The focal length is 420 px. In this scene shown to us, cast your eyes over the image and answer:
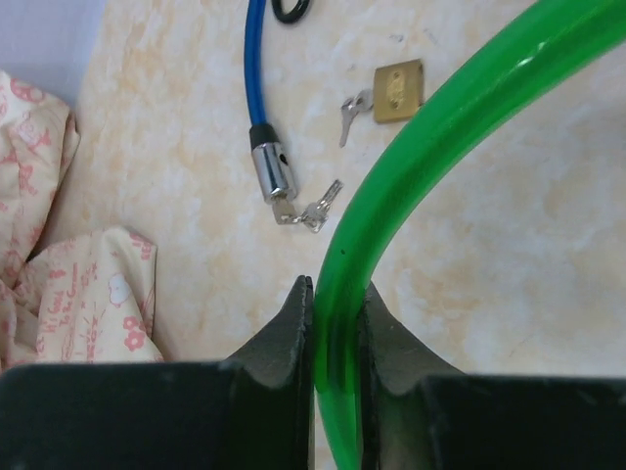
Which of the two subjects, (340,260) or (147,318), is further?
(147,318)

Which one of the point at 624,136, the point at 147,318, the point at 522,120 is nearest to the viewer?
the point at 624,136

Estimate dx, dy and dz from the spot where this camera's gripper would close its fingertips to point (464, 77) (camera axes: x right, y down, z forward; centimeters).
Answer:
(1.9, -4.8, -7.3)

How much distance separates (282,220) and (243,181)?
71mm

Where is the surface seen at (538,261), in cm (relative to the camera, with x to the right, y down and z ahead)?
(12.3, 1.5, 22.3)

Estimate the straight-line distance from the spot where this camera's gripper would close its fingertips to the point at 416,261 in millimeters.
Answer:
127

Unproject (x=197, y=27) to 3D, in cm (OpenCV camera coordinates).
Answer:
(-10.9, -19.5, 40.3)

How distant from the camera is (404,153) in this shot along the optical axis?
3.37 inches

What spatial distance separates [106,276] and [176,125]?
5.99 inches

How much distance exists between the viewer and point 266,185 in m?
0.306

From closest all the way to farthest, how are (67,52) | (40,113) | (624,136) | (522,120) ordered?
1. (624,136)
2. (522,120)
3. (40,113)
4. (67,52)

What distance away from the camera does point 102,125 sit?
1.578 feet

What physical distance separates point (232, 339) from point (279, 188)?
130 mm

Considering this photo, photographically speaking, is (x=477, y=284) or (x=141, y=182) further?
(x=141, y=182)

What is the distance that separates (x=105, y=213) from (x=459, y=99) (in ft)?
1.503

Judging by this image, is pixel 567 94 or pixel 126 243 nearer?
pixel 567 94

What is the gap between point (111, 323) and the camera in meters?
0.368

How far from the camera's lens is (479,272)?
0.240 meters

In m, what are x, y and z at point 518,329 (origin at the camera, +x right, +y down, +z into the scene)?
(0.114, 0.052, 0.226)

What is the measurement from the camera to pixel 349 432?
0.120 metres

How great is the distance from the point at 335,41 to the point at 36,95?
344 mm

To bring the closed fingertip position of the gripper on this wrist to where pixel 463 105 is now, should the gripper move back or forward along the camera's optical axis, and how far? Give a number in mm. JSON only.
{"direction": "back", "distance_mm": 72}

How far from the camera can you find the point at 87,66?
512 mm

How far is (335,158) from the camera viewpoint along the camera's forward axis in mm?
302

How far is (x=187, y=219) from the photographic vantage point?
386 mm

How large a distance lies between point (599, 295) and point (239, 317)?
9.78 inches

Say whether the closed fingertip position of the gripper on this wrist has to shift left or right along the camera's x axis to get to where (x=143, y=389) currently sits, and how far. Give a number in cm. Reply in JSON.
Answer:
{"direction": "left", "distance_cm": 2.3}
